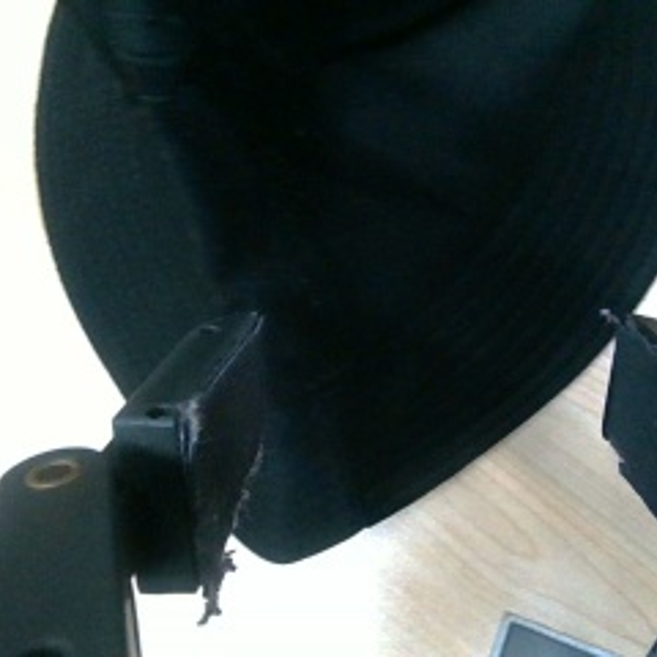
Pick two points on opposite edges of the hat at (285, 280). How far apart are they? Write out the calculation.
Actual span ≈ 21.1 cm
Opposite edges: (64, 280), (650, 280)
Span in the image = 650 - 64 = 586 px
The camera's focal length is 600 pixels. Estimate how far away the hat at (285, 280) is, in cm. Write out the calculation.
Depth = focal length × actual span / span in the image = 600 × 21.1 / 586 = 21.6 cm
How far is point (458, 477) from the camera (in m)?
0.20
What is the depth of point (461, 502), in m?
0.20
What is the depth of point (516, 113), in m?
0.19
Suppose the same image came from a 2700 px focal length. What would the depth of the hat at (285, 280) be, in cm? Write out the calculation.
Depth = focal length × actual span / span in the image = 2700 × 21.1 / 586 = 97.2 cm
